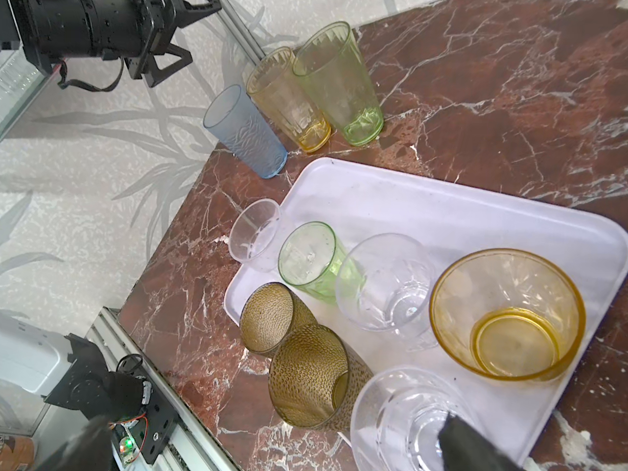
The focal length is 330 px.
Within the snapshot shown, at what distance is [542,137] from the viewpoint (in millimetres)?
377

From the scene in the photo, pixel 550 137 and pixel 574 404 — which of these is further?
pixel 550 137

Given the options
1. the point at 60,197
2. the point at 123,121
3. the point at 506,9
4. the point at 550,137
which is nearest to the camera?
the point at 550,137

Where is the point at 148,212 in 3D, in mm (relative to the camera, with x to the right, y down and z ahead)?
(-409, -52, 767)

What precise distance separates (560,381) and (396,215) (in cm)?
21.3

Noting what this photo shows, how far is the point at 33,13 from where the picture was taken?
0.28 metres

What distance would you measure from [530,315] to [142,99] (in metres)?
0.80

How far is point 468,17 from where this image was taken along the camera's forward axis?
52.2cm

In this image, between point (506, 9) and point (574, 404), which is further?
point (506, 9)

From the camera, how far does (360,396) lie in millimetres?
246

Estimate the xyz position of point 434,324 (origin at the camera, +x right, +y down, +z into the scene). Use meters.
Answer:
(0.084, 0.060, 0.247)

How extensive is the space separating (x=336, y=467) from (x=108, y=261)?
658 millimetres

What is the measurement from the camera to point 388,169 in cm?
46.5

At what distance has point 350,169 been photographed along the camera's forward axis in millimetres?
494

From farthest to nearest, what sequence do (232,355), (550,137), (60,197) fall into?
(60,197)
(232,355)
(550,137)

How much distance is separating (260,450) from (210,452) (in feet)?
0.26

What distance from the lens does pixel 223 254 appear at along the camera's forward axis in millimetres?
570

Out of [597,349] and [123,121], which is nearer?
[597,349]

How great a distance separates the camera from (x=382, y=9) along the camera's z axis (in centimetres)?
67.5

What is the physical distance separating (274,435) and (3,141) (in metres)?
0.68

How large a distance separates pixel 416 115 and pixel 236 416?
0.45 meters

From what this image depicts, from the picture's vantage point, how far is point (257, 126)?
20.76 inches

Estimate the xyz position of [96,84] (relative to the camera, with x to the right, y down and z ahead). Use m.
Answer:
(-0.461, -0.296, 0.650)
